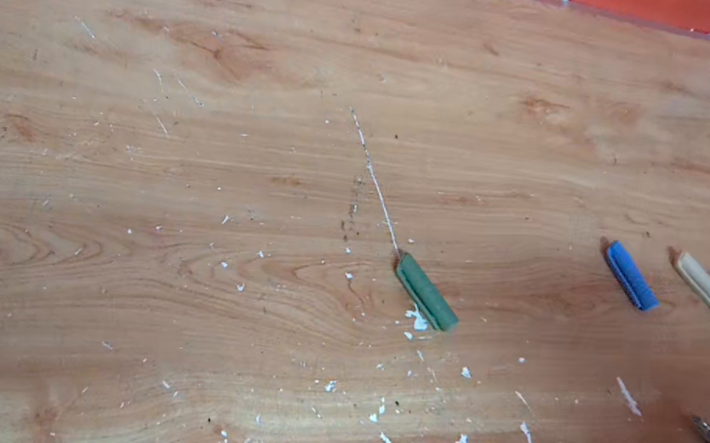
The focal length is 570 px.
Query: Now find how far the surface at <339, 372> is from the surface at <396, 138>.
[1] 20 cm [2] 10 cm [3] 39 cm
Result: [1]
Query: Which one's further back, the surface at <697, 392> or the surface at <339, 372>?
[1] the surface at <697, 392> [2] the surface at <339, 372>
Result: [1]
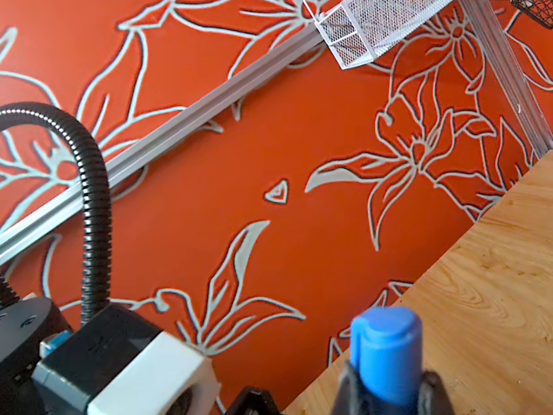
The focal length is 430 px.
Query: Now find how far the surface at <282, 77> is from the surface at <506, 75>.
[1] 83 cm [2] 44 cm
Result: [2]
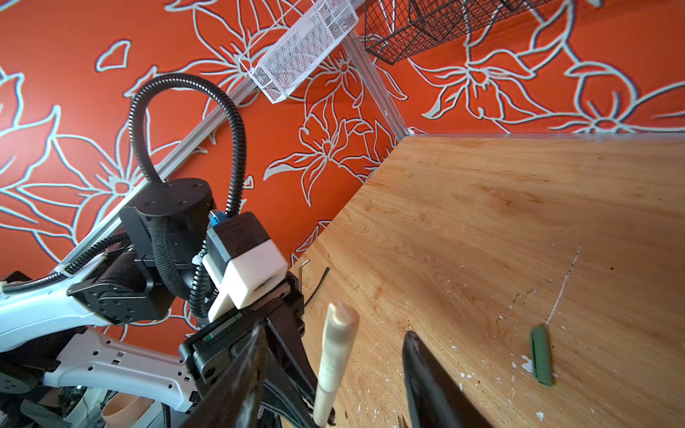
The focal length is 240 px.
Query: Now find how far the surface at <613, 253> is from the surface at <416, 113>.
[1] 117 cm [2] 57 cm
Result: [2]
